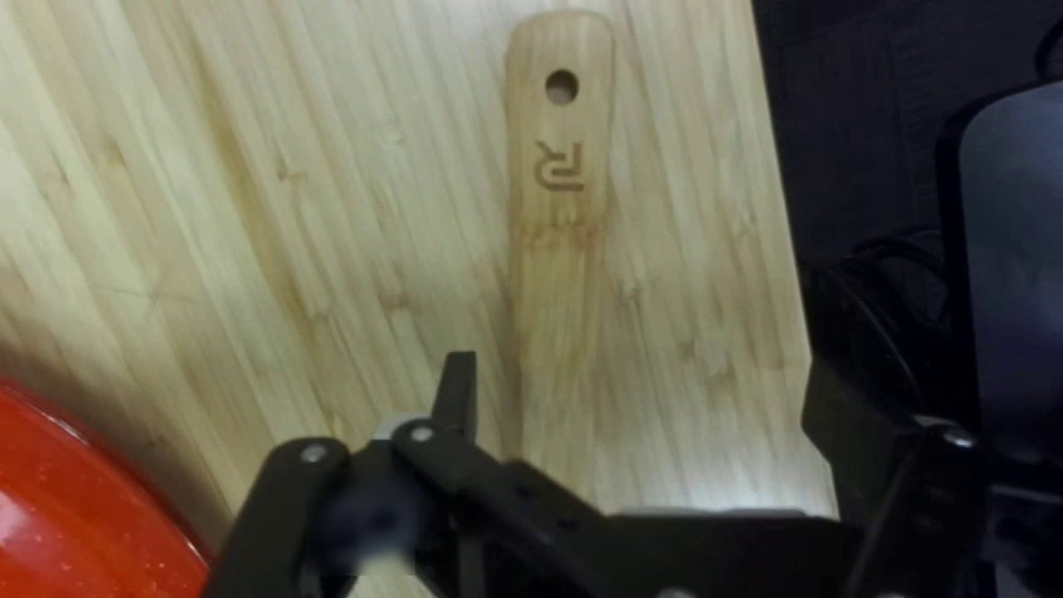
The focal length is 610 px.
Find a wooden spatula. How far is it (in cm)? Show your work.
Location: (558, 274)
Edge pixels: (509, 251), (604, 251)
Apparent size = 604 − 509 = 95 px
Actual size ≈ 2.4 cm
Distance = focal length × actual size ÷ apparent size = 610 × 2.4 ÷ 95 = 15.4 cm
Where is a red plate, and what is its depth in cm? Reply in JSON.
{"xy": [84, 516], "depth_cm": 16.6}
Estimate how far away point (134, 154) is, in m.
0.152
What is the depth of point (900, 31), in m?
0.951
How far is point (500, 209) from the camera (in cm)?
15.7
